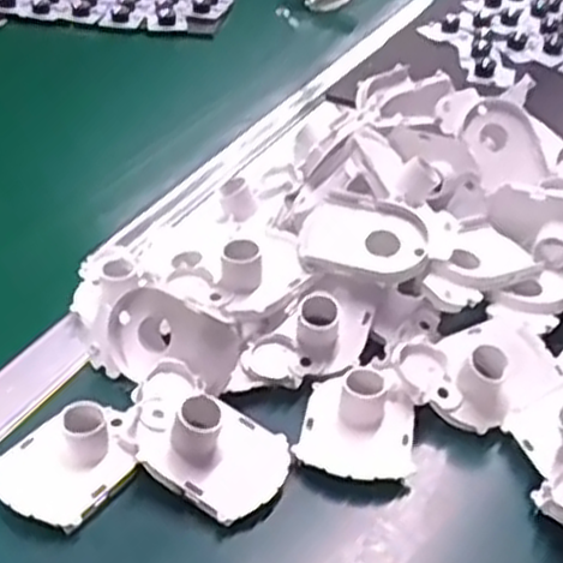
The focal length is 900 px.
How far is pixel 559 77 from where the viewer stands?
0.951 m

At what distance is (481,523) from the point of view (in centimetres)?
49.8

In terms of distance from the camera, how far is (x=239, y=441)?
51.6cm

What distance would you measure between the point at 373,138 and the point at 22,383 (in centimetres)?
30.8

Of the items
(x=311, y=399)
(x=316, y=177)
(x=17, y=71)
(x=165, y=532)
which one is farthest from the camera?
(x=17, y=71)

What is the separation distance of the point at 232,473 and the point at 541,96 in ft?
2.054

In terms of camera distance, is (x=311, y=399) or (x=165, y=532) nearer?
(x=165, y=532)

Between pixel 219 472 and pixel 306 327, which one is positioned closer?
pixel 219 472

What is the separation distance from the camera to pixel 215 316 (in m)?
0.540

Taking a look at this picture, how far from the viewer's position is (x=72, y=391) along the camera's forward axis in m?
0.566

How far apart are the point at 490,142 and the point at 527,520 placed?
13.42 inches

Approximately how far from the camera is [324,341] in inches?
22.68

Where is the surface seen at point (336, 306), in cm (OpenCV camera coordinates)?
(3.6, 1.7, 59.7)

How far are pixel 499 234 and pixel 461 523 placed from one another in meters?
0.237

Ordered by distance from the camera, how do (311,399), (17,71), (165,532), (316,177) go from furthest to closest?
(17,71) > (316,177) > (311,399) > (165,532)

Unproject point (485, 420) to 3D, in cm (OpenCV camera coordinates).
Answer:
(12.3, 8.4, 54.3)

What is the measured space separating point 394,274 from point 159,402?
0.584ft

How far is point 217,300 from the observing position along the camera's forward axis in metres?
0.573

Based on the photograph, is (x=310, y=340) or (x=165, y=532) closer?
(x=165, y=532)

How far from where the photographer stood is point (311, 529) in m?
0.501

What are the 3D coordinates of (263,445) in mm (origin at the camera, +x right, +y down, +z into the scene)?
(-10, 96, 521)

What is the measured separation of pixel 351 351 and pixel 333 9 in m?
0.590

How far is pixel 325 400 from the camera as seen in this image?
54.8 cm
